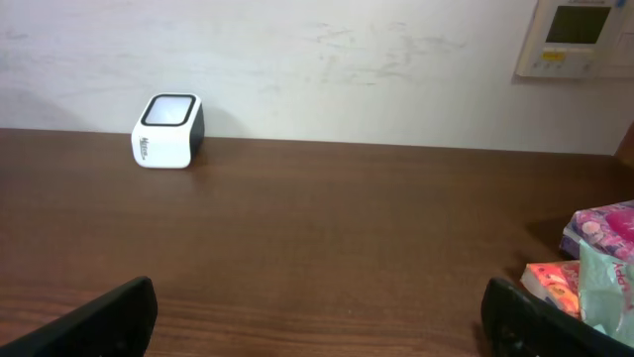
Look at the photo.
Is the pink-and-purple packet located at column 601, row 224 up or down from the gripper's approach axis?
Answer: Down.
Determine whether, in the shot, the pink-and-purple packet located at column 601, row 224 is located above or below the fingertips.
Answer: Above.
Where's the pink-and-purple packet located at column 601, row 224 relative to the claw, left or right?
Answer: Right.
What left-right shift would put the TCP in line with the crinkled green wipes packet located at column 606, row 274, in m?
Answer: 0.249 m to the right.
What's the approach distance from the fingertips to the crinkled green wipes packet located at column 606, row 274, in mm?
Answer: Around 144 mm.
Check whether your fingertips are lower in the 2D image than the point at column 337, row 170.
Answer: Yes.
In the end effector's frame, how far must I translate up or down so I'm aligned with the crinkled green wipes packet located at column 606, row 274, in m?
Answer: 0.117 m down.
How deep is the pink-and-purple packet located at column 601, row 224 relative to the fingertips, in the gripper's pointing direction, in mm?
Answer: Around 209 mm.
